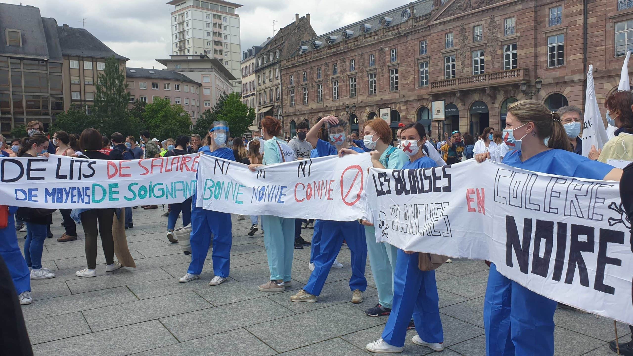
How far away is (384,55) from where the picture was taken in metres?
48.2

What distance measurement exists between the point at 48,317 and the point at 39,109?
3024 inches

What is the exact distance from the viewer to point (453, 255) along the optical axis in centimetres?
347

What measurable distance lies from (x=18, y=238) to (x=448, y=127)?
37.1 m

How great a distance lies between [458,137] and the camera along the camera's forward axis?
43.6 ft

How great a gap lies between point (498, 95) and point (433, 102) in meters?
5.08

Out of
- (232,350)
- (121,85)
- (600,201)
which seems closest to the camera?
(600,201)

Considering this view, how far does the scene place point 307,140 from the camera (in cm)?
564

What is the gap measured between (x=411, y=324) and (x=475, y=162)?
5.88 feet

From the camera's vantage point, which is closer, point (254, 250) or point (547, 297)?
point (547, 297)

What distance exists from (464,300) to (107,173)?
4757mm

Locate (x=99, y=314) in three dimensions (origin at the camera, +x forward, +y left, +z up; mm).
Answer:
(4812, 2175, -1366)

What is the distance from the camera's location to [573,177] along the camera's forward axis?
2.57 metres

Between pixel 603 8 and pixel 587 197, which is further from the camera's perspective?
pixel 603 8

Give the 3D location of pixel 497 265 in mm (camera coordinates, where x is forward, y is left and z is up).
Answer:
(2998, -1131, -548)

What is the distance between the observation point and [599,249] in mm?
2410

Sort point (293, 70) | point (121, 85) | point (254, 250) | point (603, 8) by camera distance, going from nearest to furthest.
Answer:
point (254, 250) < point (603, 8) < point (293, 70) < point (121, 85)

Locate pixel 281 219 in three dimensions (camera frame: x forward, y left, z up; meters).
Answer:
(5.64, 0.42, -0.48)

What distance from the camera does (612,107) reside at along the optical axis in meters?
3.94

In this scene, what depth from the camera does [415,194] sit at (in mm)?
3898

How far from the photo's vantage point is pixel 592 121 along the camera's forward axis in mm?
5078

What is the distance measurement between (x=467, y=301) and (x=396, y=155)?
1817 mm

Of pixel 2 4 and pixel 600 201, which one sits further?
pixel 2 4
